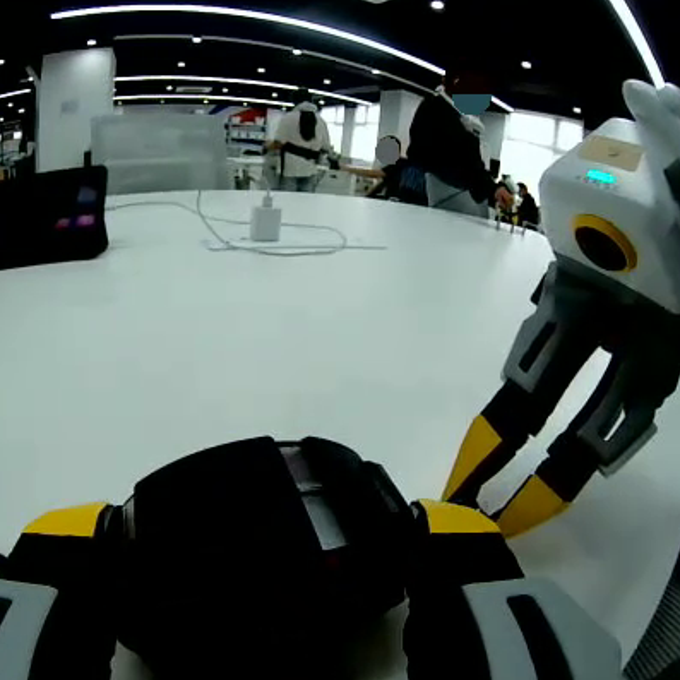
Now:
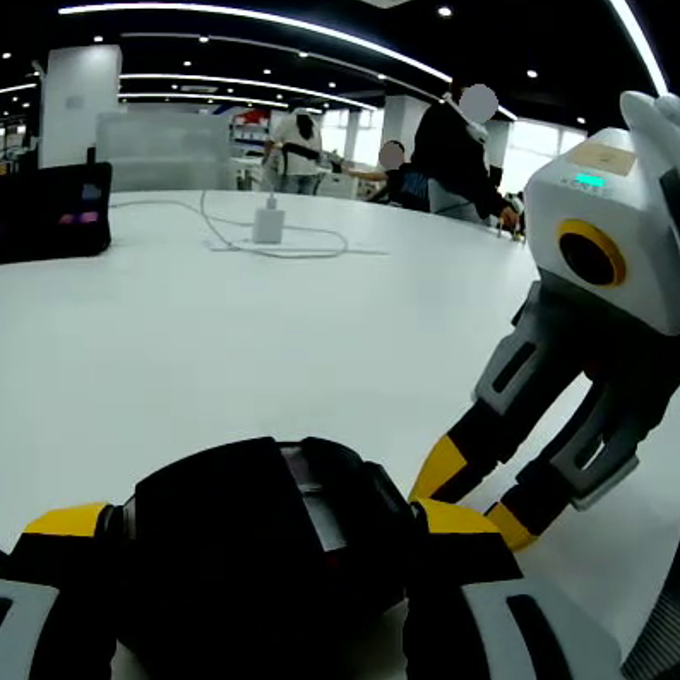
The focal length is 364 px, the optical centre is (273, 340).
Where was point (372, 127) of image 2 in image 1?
[368, 123]
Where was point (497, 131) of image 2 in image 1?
[493, 122]
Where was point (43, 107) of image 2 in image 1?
[38, 112]
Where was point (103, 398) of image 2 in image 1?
[103, 400]
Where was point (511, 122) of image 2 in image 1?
[507, 114]
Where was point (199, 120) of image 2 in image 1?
[195, 121]
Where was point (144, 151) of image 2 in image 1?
[141, 153]
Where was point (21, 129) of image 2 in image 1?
[17, 135]
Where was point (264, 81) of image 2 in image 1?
[259, 79]
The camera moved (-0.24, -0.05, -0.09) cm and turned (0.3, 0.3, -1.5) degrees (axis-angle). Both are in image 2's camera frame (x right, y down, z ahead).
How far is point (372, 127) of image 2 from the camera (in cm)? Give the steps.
Same point in image 1: (368, 123)
Lens distortion: too large to triangulate
Depth by eye ≈ 542.2 cm
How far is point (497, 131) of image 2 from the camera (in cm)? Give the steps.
Same point in image 1: (493, 122)
Lens distortion: too large to triangulate
Depth by eye ≈ 467.6 cm
